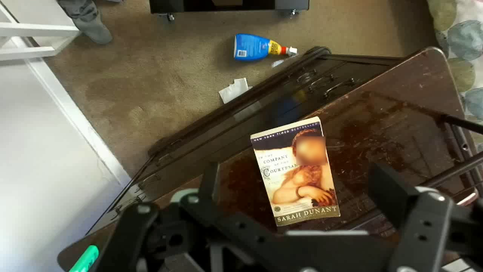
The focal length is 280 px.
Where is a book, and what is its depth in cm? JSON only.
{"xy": [298, 204], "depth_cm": 58.8}
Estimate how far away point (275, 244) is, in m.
0.083
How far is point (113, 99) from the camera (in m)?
1.309
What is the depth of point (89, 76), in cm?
127.8
